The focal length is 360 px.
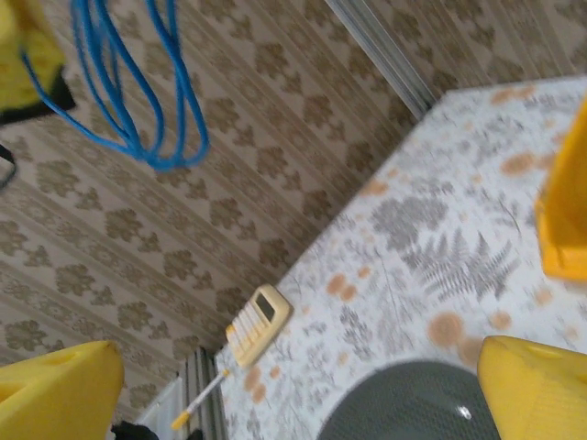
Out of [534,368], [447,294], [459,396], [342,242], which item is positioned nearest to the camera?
[534,368]

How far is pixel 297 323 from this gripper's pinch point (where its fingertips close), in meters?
0.51

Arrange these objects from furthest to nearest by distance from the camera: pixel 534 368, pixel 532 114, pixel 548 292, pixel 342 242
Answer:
pixel 342 242, pixel 532 114, pixel 548 292, pixel 534 368

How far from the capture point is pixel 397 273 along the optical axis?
1.606 ft

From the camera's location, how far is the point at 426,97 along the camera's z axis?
76.6 cm

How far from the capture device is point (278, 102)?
711mm

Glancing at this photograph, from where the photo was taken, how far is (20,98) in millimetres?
185

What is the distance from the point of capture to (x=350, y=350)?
1.509 feet

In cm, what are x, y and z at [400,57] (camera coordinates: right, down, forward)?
(21.2, -33.1, 72.4)

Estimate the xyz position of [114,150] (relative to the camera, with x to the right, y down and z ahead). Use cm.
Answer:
(-33.1, -12.5, 64.7)

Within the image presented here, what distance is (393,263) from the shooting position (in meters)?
0.51

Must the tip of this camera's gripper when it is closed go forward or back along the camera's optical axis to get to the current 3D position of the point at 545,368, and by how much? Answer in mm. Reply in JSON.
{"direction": "back", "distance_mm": 22}

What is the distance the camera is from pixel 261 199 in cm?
75.2

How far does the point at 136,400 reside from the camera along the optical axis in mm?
778

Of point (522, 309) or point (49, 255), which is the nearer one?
point (522, 309)

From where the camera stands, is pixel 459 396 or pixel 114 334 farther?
pixel 114 334

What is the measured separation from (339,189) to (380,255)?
0.28m

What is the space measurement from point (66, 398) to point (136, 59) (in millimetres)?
677

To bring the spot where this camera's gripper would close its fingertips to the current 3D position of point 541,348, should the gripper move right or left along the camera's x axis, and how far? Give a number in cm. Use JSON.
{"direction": "right", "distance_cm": 5.5}

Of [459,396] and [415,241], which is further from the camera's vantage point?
[415,241]

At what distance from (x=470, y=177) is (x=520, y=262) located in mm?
174

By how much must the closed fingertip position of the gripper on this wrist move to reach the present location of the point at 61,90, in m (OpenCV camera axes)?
(-0.141, -0.113, 0.118)

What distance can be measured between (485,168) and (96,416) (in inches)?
20.84

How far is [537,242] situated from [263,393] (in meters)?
0.41

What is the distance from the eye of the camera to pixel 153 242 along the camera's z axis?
0.71m

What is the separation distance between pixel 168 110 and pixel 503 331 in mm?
620

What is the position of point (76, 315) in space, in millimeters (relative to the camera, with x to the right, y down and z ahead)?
(-433, 189, 699)
